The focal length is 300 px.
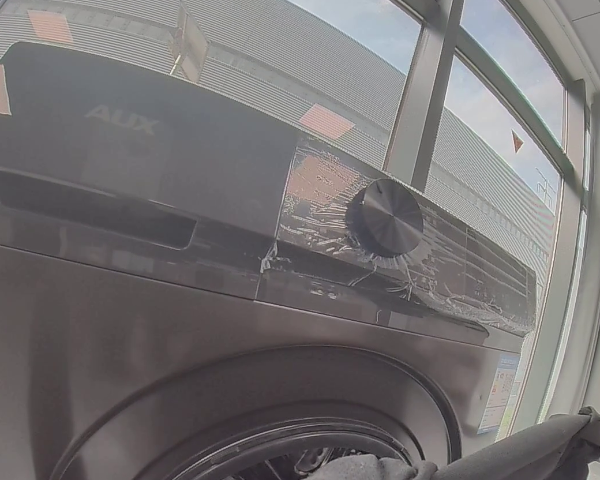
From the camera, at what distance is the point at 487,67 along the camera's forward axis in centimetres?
124.4

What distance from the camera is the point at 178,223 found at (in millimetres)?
172

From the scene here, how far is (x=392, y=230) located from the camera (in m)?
0.21

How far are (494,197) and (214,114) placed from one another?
1.47m

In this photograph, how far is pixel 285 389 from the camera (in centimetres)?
20.2

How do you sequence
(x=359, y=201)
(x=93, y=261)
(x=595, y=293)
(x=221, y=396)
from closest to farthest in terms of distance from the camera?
(x=93, y=261) → (x=221, y=396) → (x=359, y=201) → (x=595, y=293)

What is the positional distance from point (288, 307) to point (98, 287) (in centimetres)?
11.5

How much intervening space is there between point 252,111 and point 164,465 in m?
0.24

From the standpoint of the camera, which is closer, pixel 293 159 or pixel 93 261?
pixel 93 261

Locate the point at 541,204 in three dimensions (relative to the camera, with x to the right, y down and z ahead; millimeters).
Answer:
(1462, -303, 1509)

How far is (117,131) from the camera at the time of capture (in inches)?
6.43

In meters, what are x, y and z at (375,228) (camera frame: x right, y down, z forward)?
(0.052, -0.009, 0.206)

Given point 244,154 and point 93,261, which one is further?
point 244,154

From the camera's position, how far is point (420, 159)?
936 mm

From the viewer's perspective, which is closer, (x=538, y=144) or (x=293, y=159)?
(x=293, y=159)

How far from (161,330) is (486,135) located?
1.58 meters

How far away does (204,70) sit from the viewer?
0.85 metres

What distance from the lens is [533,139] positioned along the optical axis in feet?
4.92

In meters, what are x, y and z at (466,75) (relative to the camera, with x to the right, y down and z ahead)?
(0.739, -0.835, 1.254)

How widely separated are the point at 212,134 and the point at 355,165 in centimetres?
10.5

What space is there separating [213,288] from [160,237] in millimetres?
42

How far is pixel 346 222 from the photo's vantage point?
212mm

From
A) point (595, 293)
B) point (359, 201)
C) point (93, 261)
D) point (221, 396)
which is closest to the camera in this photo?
point (93, 261)
